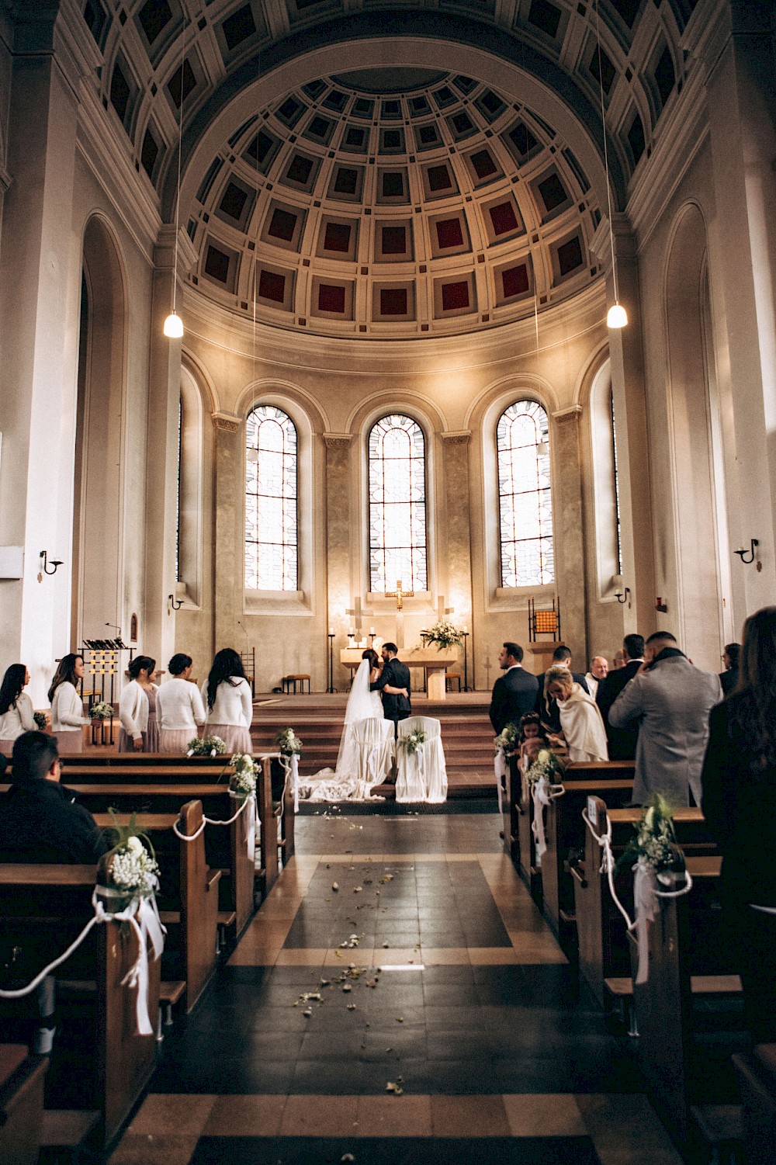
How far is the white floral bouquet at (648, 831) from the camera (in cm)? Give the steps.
Opposite edges: (656, 793), (656, 871)
Real span ≈ 28.6 cm
Span in pixels = 871 − 793 = 78 px
Focal length ≈ 800 px
Depth = focal length × real span ÷ span in pixels = 800 × 28.6 ÷ 78 = 293.3 cm
